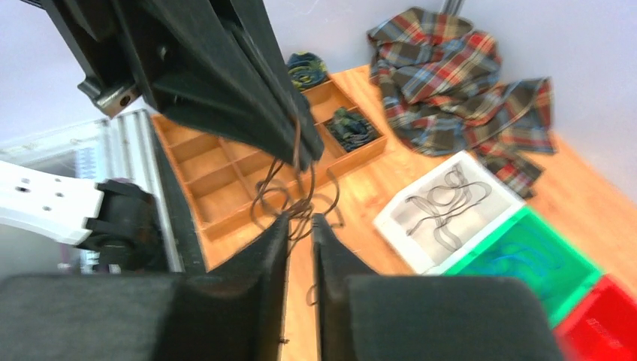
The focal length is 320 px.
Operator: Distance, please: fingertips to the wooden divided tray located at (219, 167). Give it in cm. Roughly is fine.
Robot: 41
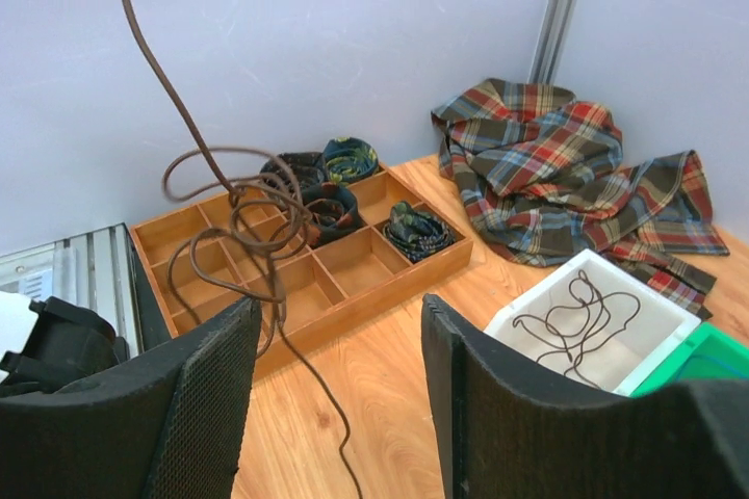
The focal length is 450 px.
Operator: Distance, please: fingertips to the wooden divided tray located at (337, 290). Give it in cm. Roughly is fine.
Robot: 34
